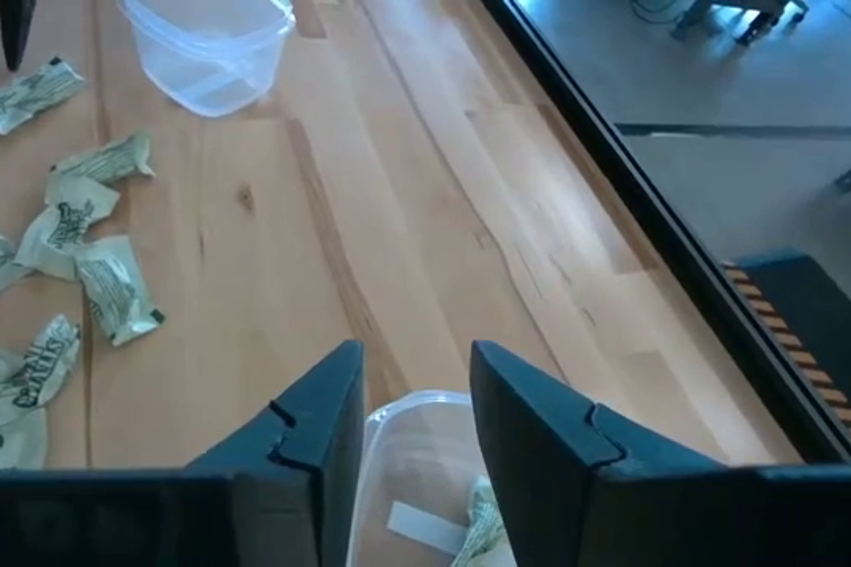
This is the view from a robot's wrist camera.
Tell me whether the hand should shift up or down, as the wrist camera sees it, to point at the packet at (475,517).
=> down
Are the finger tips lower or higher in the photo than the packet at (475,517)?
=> higher
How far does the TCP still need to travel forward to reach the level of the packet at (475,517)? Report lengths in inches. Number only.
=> 2.9
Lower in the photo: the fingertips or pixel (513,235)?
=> the fingertips
